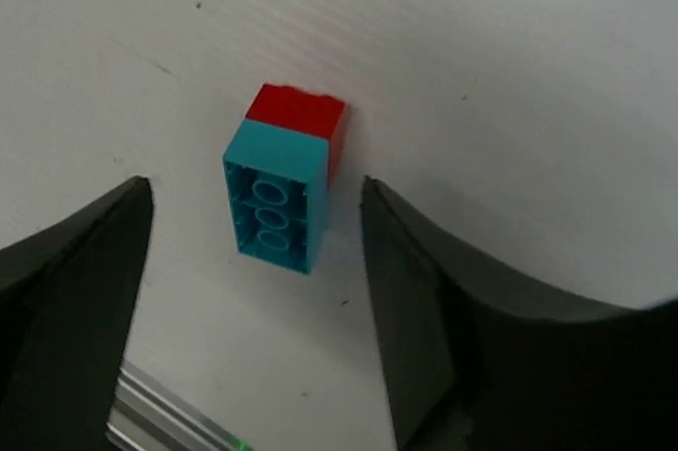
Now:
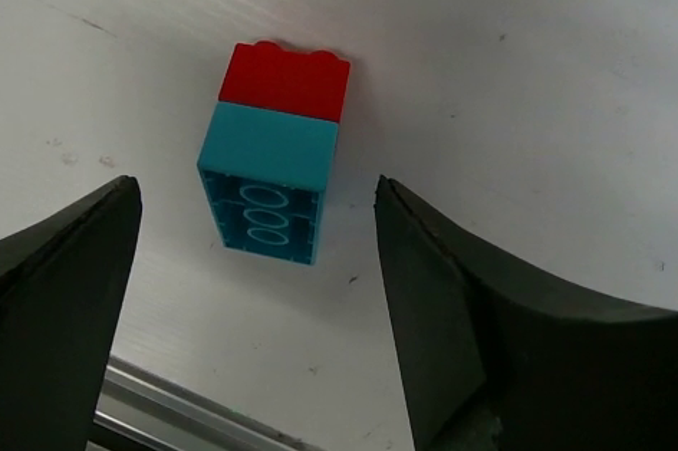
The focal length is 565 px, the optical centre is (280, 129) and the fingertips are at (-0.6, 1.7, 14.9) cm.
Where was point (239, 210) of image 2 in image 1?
[252, 212]
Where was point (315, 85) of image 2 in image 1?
[317, 114]
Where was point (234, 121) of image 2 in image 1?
[254, 131]
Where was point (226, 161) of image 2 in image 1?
[243, 156]
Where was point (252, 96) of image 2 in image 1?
[269, 117]
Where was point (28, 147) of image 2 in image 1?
[98, 162]
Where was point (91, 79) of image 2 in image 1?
[154, 110]
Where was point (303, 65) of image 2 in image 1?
[311, 102]
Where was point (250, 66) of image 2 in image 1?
[272, 98]
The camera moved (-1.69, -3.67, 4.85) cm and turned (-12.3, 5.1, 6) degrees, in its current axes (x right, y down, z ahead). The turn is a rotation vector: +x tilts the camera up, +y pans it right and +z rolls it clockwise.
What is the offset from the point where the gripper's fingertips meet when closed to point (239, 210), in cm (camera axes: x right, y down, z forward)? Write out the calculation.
Match in image 1: (252, 212)
Lens distortion: small
With the camera's turn undone = (252, 212) rotated by (12.3, -5.1, -6) degrees = (204, 95)
Parallax in y = 95 - 210 = -115 px
Pixels from centre = 95 - 129 = -34 px
Depth = (focal length * move down - pixels from centre * move ahead) / parallax = (565 * (-3.67) - (-34) * 4.85) / (-115) = (-2073.55 - (-164.9)) / (-115) = -1908.65 / (-115) = 16.6 cm
Right of the camera = (x - centre x) * depth / focal length = (239 - 280) * 16.6 / 565 = -1.2 cm
Down from the camera = (y - centre y) * depth / focal length = (210 - 129) * 16.6 / 565 = 2.4 cm
From the fingertips = (right, down, depth) - fingertips = (-1.2, 2.4, 16.6) - (-0.6, 1.7, 14.9) = (-0.6, 0.7, 1.7) cm
Would the fingertips close on that exact spot? maybe
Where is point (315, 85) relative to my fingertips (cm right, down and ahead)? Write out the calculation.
Match in image 1: (317, 114)
Lens distortion: small
With the camera's turn undone = (317, 114) rotated by (12.3, -5.1, -6) degrees = (259, -11)
Parallax in y = -11 - 85 = -96 px
Pixels from centre = -11 - 129 = -140 px
Depth = (focal length * move down - pixels from centre * move ahead) / parallax = (565 * (-3.67) - (-140) * 4.85) / (-96) = (-2073.55 - (-679)) / (-96) = -1394.55 / (-96) = 14.5 cm
Right of the camera = (x - centre x) * depth / focal length = (315 - 280) * 14.5 / 565 = 0.9 cm
Down from the camera = (y - centre y) * depth / focal length = (85 - 129) * 14.5 / 565 = -1.1 cm
From the fingertips = (right, down, depth) - fingertips = (0.9, -1.1, 14.5) - (-0.6, 1.7, 14.9) = (1.5, -2.8, -0.4) cm
Would the fingertips close on that exact spot? no
